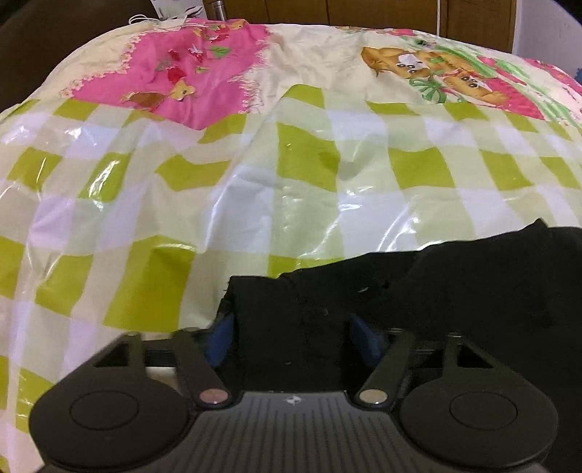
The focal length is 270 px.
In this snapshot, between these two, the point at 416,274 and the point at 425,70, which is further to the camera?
the point at 425,70

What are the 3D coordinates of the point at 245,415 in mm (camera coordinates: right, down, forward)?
(-11, 35, 52)

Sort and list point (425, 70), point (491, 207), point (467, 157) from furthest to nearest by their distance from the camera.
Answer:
point (425, 70), point (467, 157), point (491, 207)

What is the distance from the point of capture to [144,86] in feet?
1.102

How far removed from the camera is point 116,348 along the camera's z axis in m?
0.074

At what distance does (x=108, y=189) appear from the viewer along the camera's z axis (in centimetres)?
20.5

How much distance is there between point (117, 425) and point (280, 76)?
0.427 meters

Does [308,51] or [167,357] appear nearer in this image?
[167,357]

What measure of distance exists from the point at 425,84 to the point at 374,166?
265 mm

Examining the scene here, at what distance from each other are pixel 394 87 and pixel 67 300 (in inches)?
18.36

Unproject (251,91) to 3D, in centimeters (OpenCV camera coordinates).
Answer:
(-5.7, -21.8, 31.5)

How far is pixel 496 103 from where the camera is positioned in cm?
29.6

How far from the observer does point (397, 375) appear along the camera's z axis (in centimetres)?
6.7

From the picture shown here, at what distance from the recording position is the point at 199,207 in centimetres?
16.0

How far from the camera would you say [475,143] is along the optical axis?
235 millimetres

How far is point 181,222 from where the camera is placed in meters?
0.152

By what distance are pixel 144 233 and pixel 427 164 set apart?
0.236 meters

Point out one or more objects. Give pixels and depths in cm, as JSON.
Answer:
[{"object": "glossy checked sheet", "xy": [291, 175], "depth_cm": 20.0}]
